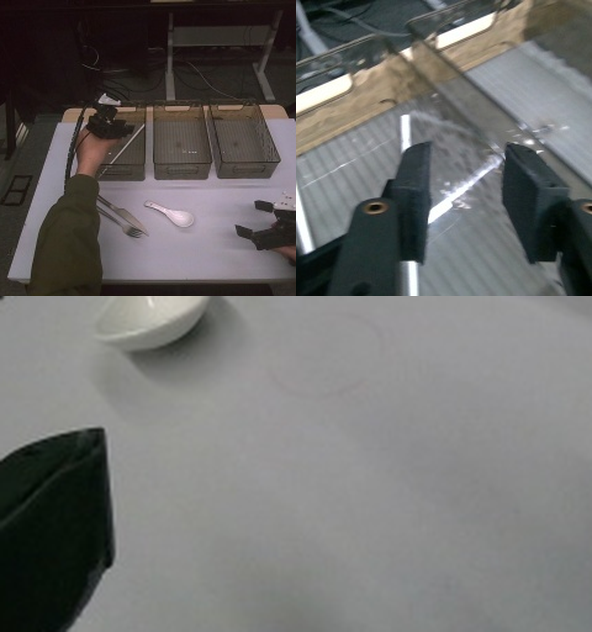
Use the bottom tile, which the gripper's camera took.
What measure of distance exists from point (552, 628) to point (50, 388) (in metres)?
0.179

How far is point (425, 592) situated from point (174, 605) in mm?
63

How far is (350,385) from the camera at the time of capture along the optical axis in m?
0.187

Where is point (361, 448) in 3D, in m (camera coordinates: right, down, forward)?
(0.019, -0.005, 0.172)

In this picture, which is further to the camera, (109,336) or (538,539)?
(109,336)

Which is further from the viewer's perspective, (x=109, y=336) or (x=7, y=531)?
(x=109, y=336)

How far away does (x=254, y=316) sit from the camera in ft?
0.712

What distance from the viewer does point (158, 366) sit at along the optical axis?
0.696 feet

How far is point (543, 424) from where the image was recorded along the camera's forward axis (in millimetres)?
163

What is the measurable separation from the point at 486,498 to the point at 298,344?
8.5 cm

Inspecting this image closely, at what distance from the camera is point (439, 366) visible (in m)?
0.183

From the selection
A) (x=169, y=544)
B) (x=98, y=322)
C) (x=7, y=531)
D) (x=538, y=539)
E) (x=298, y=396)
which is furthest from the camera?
(x=98, y=322)

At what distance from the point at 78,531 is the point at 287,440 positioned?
102mm

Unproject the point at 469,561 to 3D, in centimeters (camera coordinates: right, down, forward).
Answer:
(4.2, 2.3, 14.5)

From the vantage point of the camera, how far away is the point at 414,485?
16.1cm

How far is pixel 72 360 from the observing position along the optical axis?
225 millimetres

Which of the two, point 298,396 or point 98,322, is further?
point 98,322

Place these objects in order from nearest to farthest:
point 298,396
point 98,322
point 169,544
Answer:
1. point 169,544
2. point 298,396
3. point 98,322

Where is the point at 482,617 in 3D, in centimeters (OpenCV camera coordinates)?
(4.3, 3.4, 13.7)

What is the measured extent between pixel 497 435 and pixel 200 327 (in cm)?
11.6

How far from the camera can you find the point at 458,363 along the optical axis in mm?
182

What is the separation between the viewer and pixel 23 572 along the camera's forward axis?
0.071 metres

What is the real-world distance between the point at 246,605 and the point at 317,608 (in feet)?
0.059
